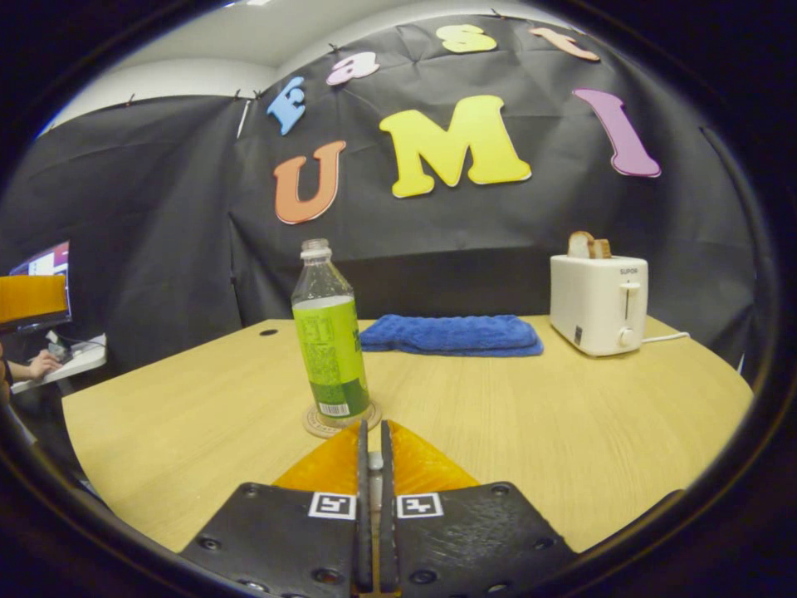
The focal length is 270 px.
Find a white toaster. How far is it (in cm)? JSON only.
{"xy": [597, 312], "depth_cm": 29.2}
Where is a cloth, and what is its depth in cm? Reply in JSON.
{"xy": [476, 335], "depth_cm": 47.2}
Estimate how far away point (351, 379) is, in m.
0.258
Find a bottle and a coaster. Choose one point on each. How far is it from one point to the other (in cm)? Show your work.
Bottle: pixel (325, 300), depth ≈ 23.5 cm
Coaster: pixel (325, 430), depth ≈ 26.2 cm
Gap across the image ≈ 14.8 cm
Depth gap = 26.2 - 23.5 = 2.7 cm
Straight-line distance = √(gap across the image² + depth gap²) = √(14.8² + 2.7²) = 15.0 cm
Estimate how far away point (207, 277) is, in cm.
96.4
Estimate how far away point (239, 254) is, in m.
1.020
